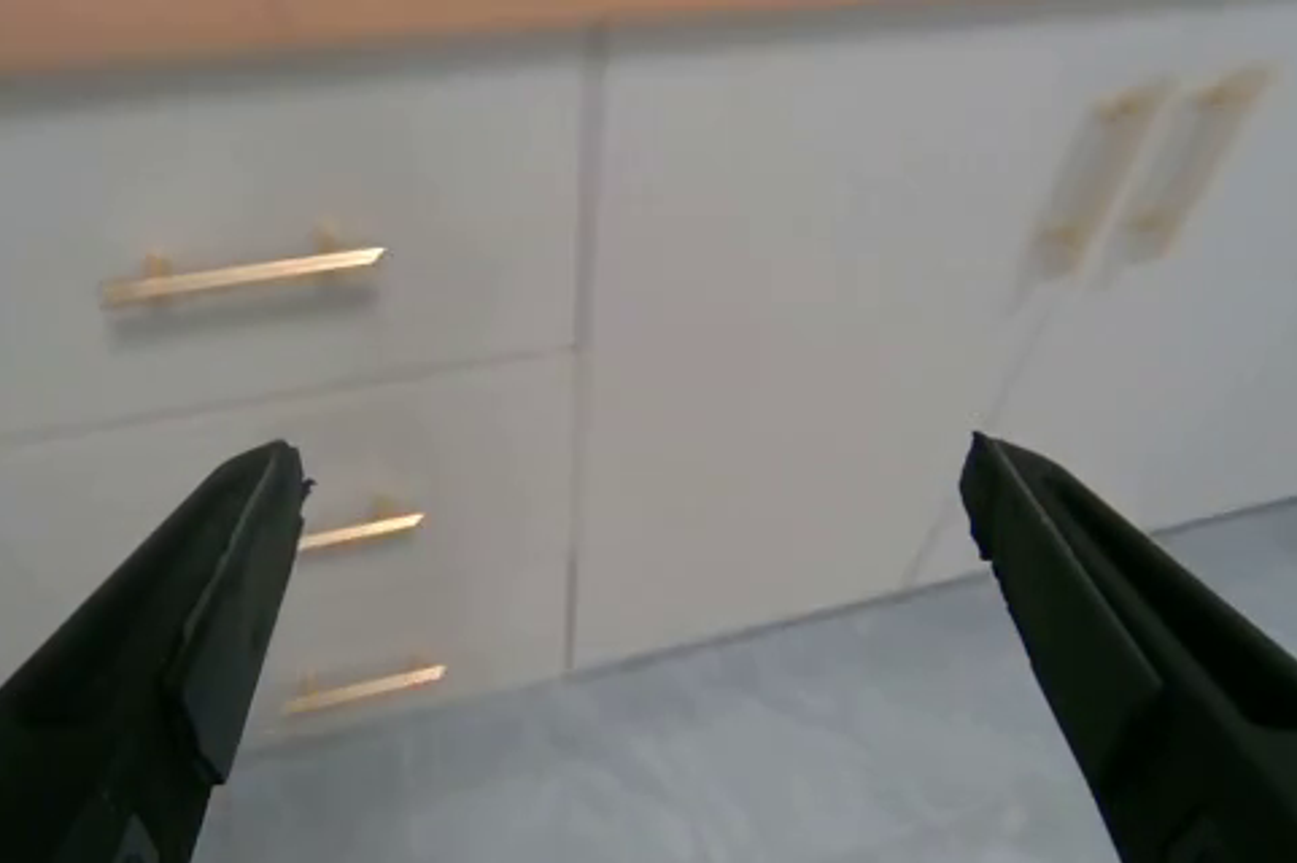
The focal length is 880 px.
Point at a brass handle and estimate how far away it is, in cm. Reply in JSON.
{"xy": [1101, 160], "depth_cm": 59.5}
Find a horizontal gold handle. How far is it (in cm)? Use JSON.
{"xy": [165, 284], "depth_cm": 46.6}
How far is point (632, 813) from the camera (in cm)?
89.6
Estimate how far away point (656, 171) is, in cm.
51.5
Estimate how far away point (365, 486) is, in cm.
63.7
